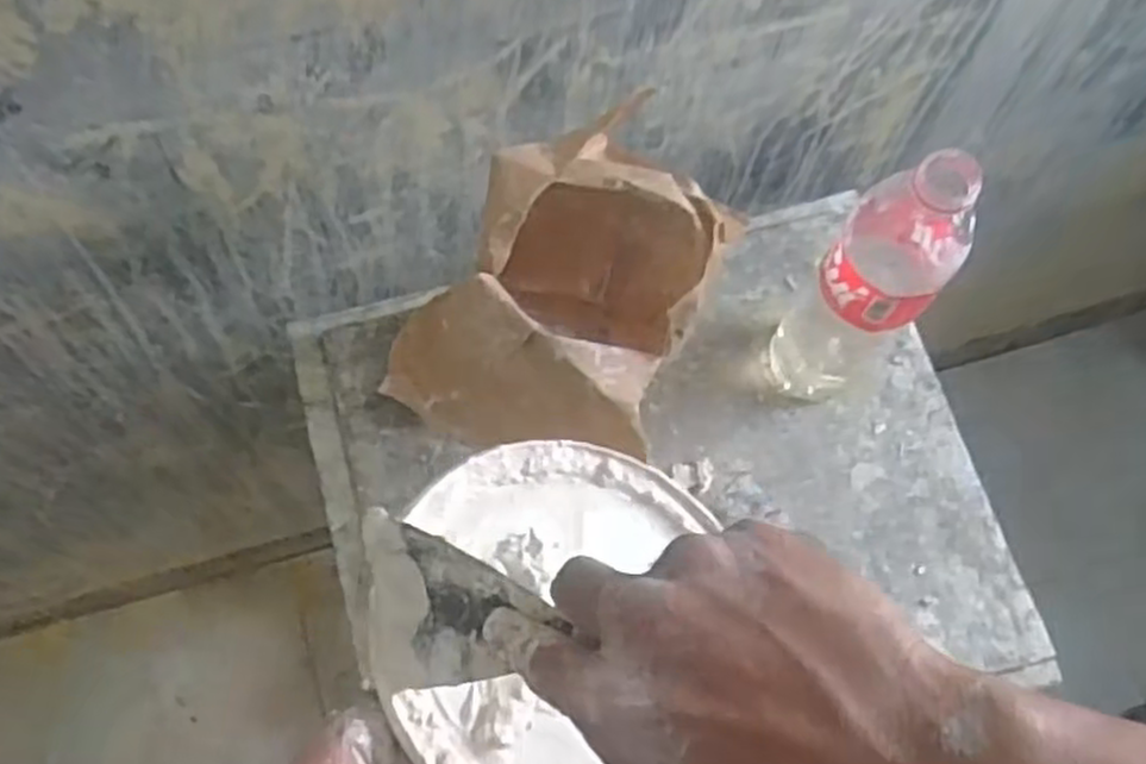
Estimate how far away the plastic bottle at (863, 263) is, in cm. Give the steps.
Endpoints: (970, 153), (789, 396)
Physical size ~ 18.1 cm
Size in the image = sqrt((970 - 789)**2 + (396 - 153)**2) = 303 px
Focal length ~ 910 px
Distance from the camera = focal length * physical size / size in the image = 910 * 18.1 / 303 = 54.4 cm
